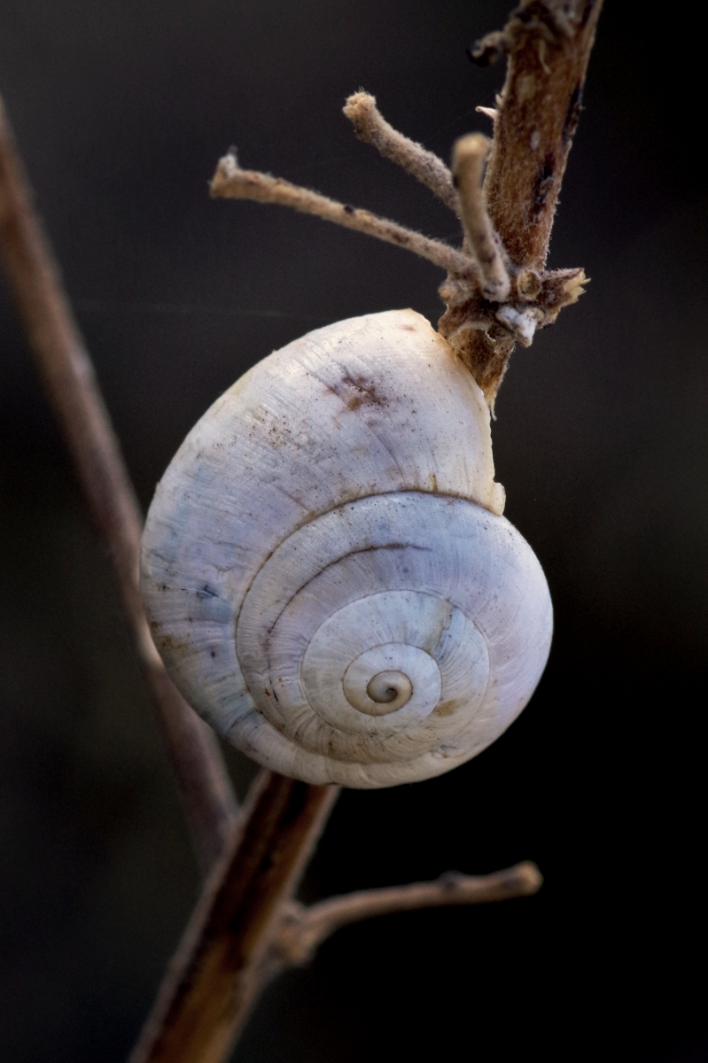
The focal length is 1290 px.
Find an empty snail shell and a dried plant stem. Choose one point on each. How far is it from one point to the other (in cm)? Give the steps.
Empty snail shell: at (346, 562), depth ≈ 4.1 cm
Dried plant stem: at (395, 899), depth ≈ 5.4 cm
Difference across the image ≈ 1.5 cm
Depth difference = 5.4 − 4.1 = 1.3 cm
Straight-line distance = √(difference across the image² + depth difference²) = √(1.5² + 1.3²) = 2.0 cm
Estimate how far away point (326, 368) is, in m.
0.04
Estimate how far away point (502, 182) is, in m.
0.04
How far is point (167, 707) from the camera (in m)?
0.06
